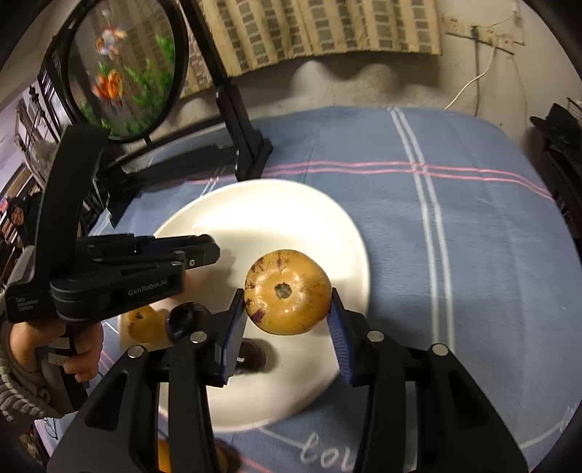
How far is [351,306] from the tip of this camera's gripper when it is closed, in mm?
43

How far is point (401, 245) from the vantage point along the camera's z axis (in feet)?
0.58

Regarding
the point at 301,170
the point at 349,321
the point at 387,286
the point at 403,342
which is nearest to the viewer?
the point at 349,321

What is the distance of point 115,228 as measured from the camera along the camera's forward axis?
369 millimetres

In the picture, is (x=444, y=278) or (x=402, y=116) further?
(x=402, y=116)

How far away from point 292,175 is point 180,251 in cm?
18.3

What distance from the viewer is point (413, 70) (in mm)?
553

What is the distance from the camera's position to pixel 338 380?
13.2 centimetres

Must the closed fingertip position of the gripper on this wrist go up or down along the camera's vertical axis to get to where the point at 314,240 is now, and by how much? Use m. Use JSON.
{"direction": "up", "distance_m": 0.034}

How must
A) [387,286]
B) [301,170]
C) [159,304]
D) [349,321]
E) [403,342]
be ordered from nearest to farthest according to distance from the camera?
[349,321] → [403,342] → [387,286] → [159,304] → [301,170]

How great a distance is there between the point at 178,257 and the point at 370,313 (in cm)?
14.3

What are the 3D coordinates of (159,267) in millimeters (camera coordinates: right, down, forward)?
(-71, 17, 109)

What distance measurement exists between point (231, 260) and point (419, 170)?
9.18 inches

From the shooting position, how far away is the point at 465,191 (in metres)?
0.18

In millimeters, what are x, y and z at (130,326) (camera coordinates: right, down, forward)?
(-151, 85, 162)

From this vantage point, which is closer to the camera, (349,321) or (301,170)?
(349,321)

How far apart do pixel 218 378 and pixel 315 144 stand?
319 mm

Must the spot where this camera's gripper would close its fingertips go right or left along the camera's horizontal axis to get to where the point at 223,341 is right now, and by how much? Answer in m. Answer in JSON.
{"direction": "left", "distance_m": 0.025}

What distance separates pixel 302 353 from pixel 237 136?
0.26m

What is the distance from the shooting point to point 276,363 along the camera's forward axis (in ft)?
0.49

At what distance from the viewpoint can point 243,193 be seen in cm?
25.6

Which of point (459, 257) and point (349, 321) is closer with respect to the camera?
point (349, 321)

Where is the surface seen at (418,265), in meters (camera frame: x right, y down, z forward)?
(0.106, 0.023, 0.161)

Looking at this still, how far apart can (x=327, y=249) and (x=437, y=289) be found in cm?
10.0

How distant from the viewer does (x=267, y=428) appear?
0.395 feet

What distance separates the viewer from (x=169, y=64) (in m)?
0.20

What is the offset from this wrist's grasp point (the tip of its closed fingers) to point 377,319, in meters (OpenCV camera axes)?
(0.065, 0.024, 0.020)
